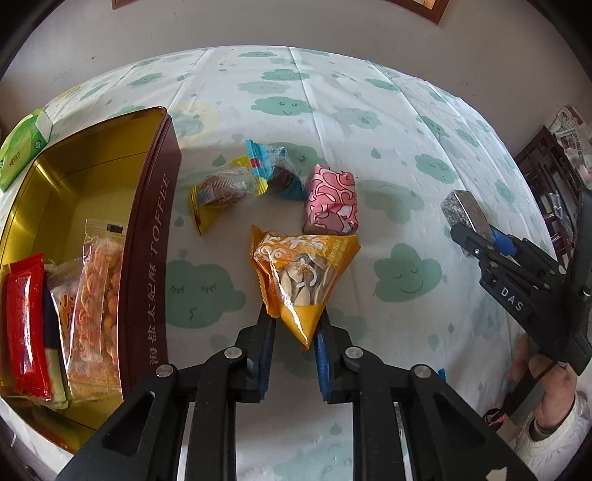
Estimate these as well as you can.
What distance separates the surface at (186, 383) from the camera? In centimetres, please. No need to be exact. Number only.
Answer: 7
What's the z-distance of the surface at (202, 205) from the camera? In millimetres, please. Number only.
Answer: 135
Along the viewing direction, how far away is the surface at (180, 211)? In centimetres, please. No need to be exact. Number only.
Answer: 15
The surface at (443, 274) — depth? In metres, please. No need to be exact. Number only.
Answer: 0.16
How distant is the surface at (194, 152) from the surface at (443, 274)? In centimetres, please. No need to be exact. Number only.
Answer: 24
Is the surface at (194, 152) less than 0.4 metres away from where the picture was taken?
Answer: yes
